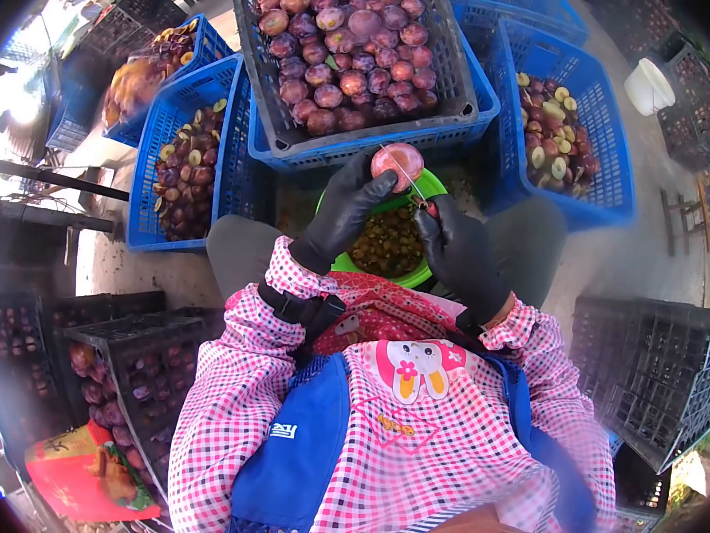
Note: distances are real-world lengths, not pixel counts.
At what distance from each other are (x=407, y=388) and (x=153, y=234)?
0.823 metres

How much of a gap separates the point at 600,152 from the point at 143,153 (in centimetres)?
133.6

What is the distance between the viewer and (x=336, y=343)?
40.1 centimetres

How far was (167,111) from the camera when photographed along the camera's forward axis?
635mm

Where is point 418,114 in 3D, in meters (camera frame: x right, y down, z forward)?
(0.132, -0.318, 0.494)

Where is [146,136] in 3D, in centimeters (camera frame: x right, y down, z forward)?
(-64.4, -41.0, 58.6)

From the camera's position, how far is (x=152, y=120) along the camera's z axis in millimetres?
588

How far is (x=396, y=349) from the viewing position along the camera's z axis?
0.289m

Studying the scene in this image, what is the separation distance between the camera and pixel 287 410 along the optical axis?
9.08 inches

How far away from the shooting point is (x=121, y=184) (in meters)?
0.951

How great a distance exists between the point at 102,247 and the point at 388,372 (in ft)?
5.033

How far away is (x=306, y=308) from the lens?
1.135 feet

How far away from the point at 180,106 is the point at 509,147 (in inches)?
39.12

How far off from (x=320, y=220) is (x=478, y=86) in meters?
0.466

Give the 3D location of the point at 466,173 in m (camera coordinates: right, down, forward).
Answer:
(0.322, -0.271, 0.712)

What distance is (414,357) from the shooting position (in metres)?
0.289

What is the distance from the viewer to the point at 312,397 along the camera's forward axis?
24.5 cm

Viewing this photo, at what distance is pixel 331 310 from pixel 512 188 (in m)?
0.444
